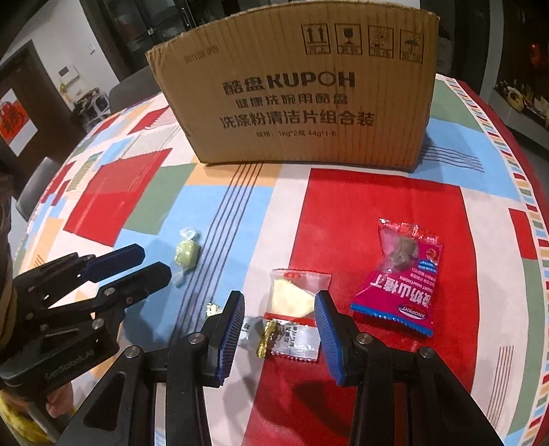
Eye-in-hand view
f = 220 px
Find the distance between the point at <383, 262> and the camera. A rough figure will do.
13 cm or so.
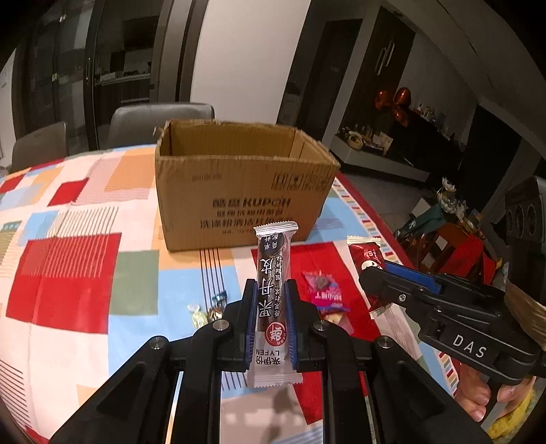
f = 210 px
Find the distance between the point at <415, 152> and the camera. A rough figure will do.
257 cm or so.
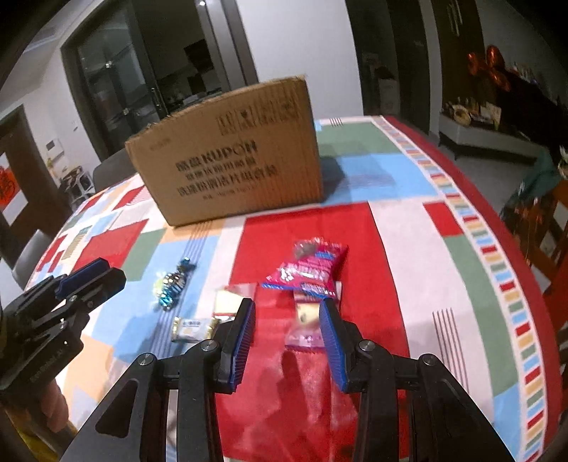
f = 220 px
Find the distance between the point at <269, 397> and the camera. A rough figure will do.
13 cm or so.
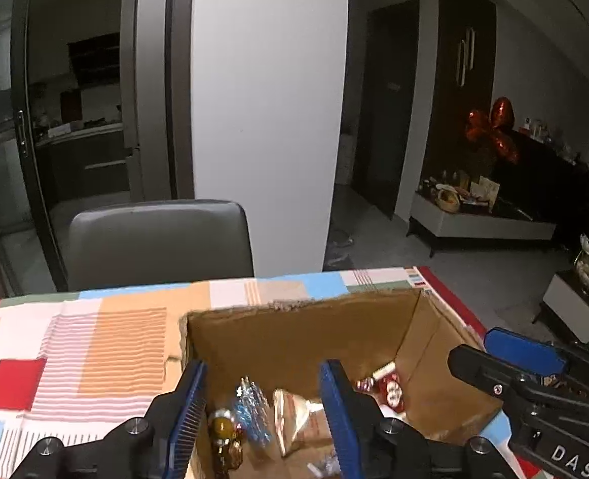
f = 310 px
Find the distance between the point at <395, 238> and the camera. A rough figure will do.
246 cm or so.
